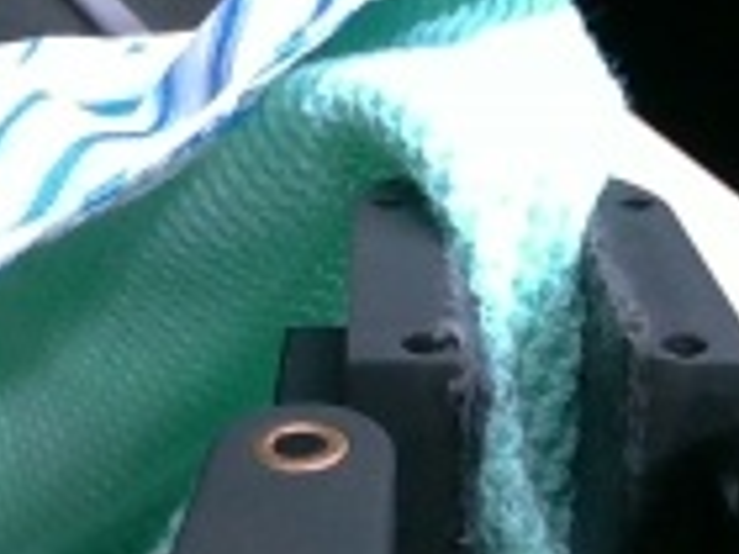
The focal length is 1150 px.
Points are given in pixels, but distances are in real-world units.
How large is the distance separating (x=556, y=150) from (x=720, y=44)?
1.57m

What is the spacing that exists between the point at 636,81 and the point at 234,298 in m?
1.64

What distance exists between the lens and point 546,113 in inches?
4.33

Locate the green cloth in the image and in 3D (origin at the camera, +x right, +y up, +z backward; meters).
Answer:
[498, 350], at (0.010, -0.006, -0.093)

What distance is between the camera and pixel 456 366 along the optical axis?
0.08m

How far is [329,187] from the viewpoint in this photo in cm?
11.8

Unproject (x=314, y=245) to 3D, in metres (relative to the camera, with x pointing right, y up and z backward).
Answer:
(-0.006, 0.004, -0.123)

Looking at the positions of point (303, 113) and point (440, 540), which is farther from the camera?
point (303, 113)

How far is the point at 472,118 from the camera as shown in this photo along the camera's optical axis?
0.347 ft

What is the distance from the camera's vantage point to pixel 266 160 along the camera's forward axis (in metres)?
0.12

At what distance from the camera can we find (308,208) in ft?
0.40

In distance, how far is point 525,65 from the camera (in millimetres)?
117

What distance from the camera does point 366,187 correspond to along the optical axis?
0.374 ft

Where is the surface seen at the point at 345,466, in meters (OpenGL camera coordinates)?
(-0.001, -0.011, -0.070)
